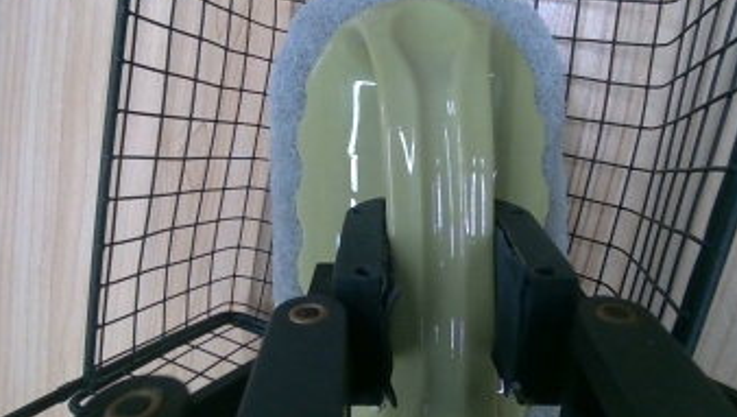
### Distance of the pale green scrubber at x=419, y=180 relative to the spot at pixel x=112, y=129?
approx. 92 millimeters

### What distance is there between the spot at pixel x=685, y=394 and the spot at pixel x=707, y=75?
approx. 132 millimeters

### Please tell me the depth of the spot at pixel x=707, y=75 as seen from the camera.
approx. 145 millimeters

### what depth is the spot at pixel x=694, y=249 at
approx. 151 millimeters

### the depth at the pale green scrubber at x=419, y=180?
approx. 85 millimeters

